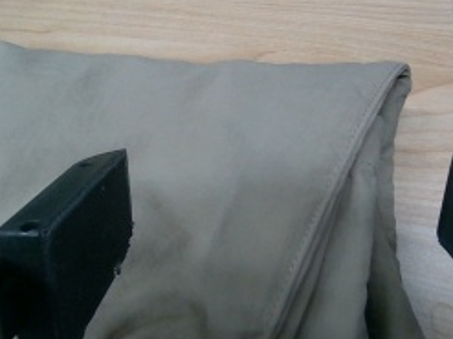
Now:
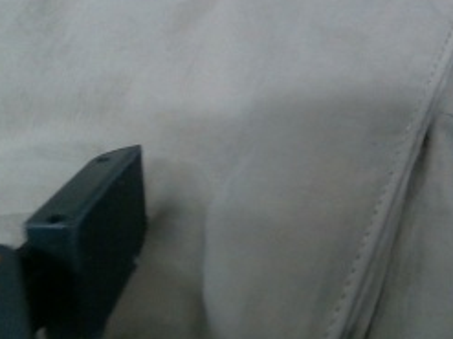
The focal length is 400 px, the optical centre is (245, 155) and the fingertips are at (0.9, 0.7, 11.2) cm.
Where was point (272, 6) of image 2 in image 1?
[254, 83]
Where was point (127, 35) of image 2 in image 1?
[151, 103]
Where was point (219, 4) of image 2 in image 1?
[217, 81]
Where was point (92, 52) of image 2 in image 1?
[123, 117]
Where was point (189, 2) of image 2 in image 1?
[196, 79]
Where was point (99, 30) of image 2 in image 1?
[131, 99]
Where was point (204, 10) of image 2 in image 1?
[206, 85]
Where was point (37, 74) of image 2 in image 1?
[83, 134]
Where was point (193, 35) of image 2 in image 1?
[198, 104]
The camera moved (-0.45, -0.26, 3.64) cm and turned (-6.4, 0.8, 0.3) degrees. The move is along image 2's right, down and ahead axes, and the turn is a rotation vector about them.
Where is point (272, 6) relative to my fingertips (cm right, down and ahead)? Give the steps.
Same point in image 1: (254, 83)
Lens distortion: small
Corrected for the turn = (254, 83) rotated by (6.4, -0.8, -0.3) degrees = (248, 36)
Parallax in y = 36 − 6 = 30 px
Pixels from centre = 36 − 155 = -119 px
Depth = (focal length × move down − pixels from centre × move ahead) ÷ parallax = (400 × (-0.26) − (-119) × 3.64) ÷ 30 = (-104 − (-433.16)) ÷ 30 = 329.16 ÷ 30 = 11.0 cm
Right of the camera = (x − centre x) × depth ÷ focal length = (272 − 245) × 11.0 ÷ 400 = 0.7 cm
Down from the camera = (y − centre y) × depth ÷ focal length = (6 − 155) × 11.0 ÷ 400 = -4.1 cm
Offset = (right, down, depth) − fingertips = (0.7, -4.1, 11.0) − (0.9, 0.7, 11.2) = (-0.2, -4.8, -0.2) cm
Would closing now pinch that exact spot? no
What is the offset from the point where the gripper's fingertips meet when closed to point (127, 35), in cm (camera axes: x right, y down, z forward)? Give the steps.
Same point in image 1: (151, 103)
Lens distortion: small
Corrected for the turn = (151, 103) rotated by (6.4, -0.8, -0.3) degrees = (143, 57)
Parallax in y = 57 − 35 = 22 px
Pixels from centre = 57 − 155 = -98 px
Depth = (focal length × move down − pixels from centre × move ahead) ÷ parallax = (400 × (-0.26) − (-98) × 3.64) ÷ 22 = (-104 − (-356.72)) ÷ 22 = 252.72 ÷ 22 = 11.5 cm
Right of the camera = (x − centre x) × depth ÷ focal length = (127 − 245) × 11.5 ÷ 400 = -3.4 cm
Down from the camera = (y − centre y) × depth ÷ focal length = (35 − 155) × 11.5 ÷ 400 = -3.5 cm
Offset = (right, down, depth) − fingertips = (-3.4, -3.5, 11.5) − (0.9, 0.7, 11.2) = (-4.3, -4.2, 0.3) cm
Would closing now pinch that exact spot? no
